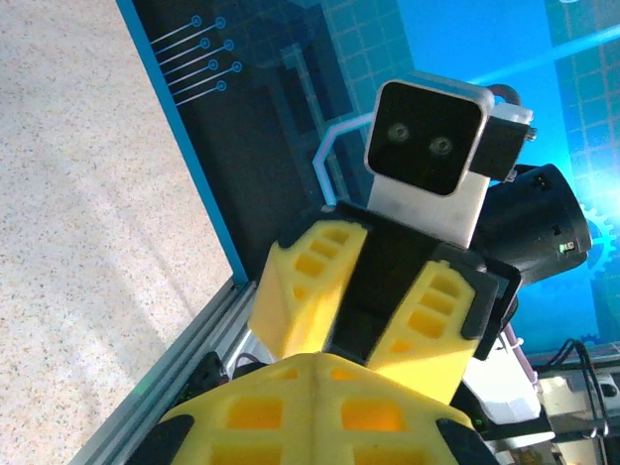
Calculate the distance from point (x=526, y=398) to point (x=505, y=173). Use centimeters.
32.9 centimetres.
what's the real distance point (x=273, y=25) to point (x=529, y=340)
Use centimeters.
72.6 centimetres.
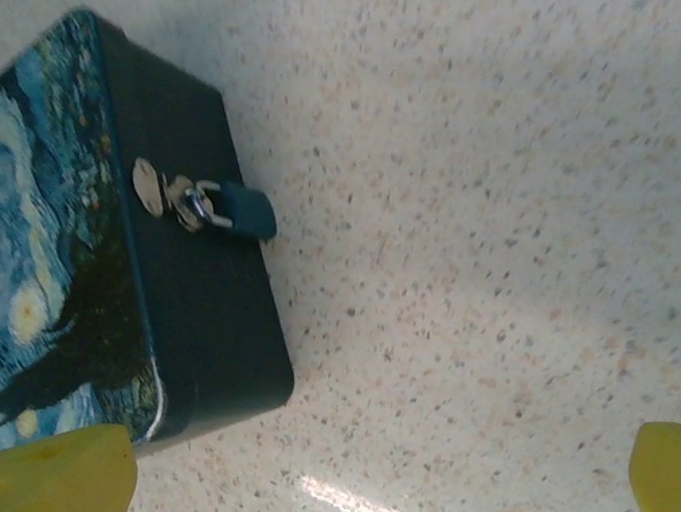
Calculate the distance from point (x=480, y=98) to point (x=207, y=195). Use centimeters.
11.6 centimetres.
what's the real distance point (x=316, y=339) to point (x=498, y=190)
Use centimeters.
9.8 centimetres.
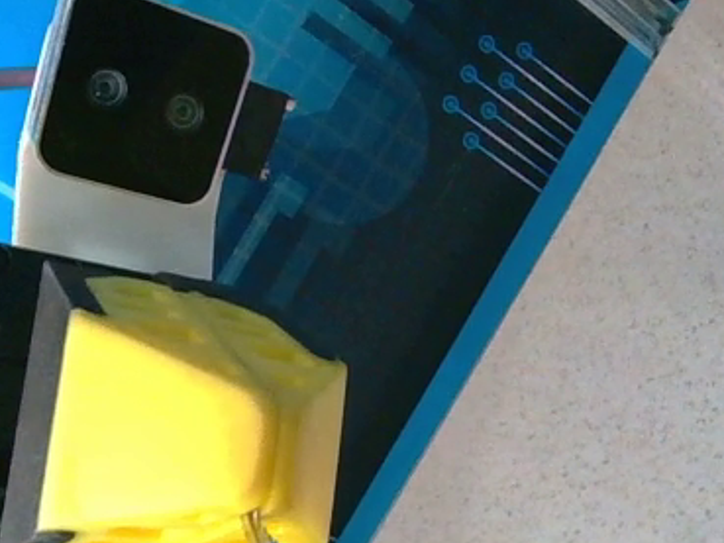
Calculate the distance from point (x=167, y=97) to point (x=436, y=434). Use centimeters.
59.9 centimetres.
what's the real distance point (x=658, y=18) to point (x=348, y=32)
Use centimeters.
33.4 centimetres.
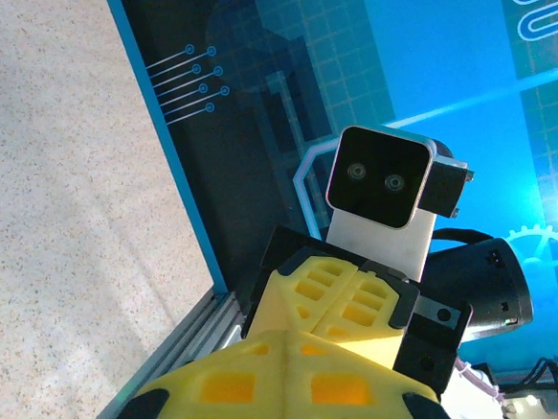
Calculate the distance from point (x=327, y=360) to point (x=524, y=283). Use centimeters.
19.6 centimetres.
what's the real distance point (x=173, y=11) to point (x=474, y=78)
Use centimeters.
53.8 centimetres.
